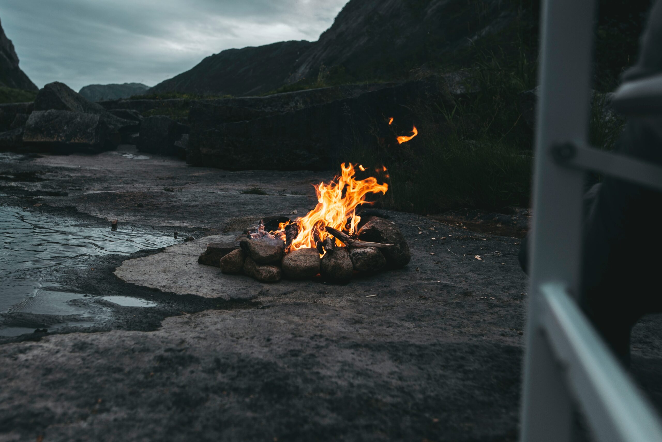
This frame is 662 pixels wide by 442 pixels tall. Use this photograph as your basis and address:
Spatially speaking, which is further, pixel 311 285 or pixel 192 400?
pixel 311 285

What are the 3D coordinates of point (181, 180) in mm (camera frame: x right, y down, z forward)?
(-2647, -724, 7785)

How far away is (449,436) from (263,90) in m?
50.1

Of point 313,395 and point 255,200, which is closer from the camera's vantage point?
point 313,395

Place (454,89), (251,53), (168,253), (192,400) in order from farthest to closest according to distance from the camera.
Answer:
(251,53) > (454,89) > (168,253) > (192,400)

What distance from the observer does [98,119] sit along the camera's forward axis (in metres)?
10.8

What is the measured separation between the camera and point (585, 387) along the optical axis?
0.51m

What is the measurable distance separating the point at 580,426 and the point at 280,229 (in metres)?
2.69

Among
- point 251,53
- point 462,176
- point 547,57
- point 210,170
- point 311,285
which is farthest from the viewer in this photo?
point 251,53

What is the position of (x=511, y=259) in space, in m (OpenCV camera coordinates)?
(1.44, 0.30, 3.50)

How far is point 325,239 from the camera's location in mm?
3301

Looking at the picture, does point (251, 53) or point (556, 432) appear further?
point (251, 53)

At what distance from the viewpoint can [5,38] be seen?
38.8 m

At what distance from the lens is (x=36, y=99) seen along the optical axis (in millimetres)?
11508

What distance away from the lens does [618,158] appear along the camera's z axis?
0.55 metres

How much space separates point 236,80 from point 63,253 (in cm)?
6222

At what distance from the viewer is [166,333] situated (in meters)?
1.94

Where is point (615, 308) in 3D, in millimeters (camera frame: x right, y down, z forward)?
(675, 206, 1040)

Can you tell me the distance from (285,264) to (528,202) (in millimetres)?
3270

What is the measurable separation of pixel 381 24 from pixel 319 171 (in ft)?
99.5

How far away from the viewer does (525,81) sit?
657 cm

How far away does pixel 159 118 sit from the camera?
37.0 feet

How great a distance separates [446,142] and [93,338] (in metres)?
4.93
